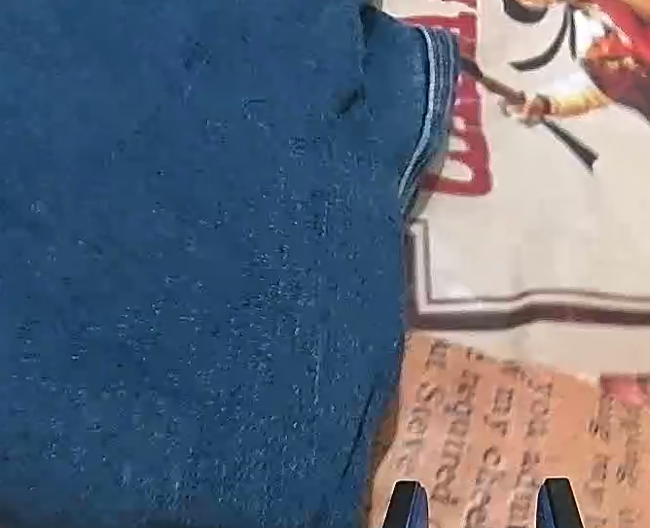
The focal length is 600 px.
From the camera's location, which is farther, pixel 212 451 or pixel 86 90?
pixel 86 90

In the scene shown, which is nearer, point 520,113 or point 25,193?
point 25,193

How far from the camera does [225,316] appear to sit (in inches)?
5.40

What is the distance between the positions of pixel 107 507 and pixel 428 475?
86mm

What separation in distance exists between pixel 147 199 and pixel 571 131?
17.2 centimetres

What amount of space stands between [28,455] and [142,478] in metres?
0.028

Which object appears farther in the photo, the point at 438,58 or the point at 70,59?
the point at 438,58

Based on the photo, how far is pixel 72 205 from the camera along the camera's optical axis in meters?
0.145

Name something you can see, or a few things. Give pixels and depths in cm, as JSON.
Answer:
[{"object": "bed", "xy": [574, 289], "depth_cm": 18.8}]

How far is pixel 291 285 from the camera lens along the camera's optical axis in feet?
0.473

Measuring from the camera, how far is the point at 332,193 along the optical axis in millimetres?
158

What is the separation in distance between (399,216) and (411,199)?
0.029m

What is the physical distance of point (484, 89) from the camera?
9.20 inches

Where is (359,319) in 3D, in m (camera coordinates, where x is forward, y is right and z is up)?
(0.147, 0.008, -0.014)

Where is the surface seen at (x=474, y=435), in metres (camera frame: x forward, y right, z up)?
(0.160, 0.041, -0.048)

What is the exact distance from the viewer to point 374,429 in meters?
0.139

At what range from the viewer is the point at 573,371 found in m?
0.171

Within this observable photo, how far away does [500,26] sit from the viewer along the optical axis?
25.3 cm
